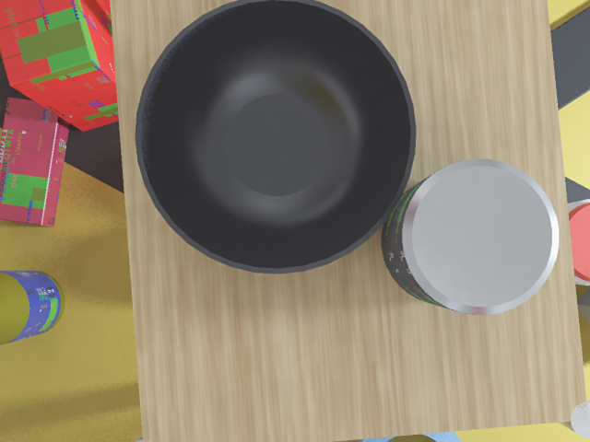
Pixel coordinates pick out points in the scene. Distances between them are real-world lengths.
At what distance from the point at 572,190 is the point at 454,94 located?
377mm

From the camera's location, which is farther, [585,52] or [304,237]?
[585,52]

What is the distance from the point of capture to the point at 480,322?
52.7 cm

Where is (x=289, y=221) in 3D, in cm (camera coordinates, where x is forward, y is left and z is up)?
(52.0, 0.3, 0.0)

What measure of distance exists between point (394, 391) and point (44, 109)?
463mm

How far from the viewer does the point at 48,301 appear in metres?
0.803

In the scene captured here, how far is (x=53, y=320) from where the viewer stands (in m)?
0.837

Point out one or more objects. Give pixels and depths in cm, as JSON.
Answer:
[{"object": "bowl", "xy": [276, 134], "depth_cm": 52.8}, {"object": "can", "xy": [472, 238], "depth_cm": 42.0}]

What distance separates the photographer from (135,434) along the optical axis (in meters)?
0.854

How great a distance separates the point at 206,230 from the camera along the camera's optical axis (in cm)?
50.0

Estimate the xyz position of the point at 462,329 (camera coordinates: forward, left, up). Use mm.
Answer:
(527, -98, -64)

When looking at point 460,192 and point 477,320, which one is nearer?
point 460,192

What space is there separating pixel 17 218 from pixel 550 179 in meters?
0.498

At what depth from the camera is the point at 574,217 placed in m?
0.715

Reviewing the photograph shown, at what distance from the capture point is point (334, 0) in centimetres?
53.6

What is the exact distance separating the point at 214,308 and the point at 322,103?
0.446ft

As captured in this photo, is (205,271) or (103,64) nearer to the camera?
(205,271)

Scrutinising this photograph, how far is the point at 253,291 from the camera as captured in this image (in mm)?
528
